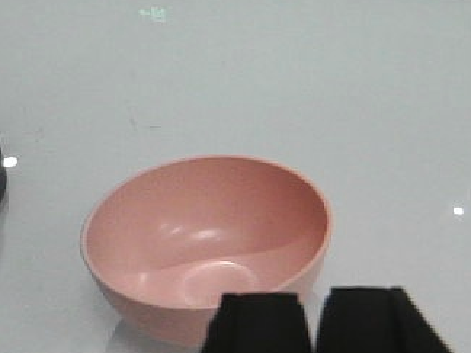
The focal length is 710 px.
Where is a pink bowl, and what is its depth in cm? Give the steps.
Position in the image: (195, 230)
Edge pixels: (101, 289), (316, 190)
Apparent size = √((316 - 101)² + (289 - 190)²) = 237 px
Real size ≈ 13.3 cm
Depth = focal length × real size / apparent size = 710 × 13.3 / 237 = 39.8 cm
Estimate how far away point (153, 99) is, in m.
0.633
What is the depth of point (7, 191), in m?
0.511
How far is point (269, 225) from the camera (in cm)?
43.9
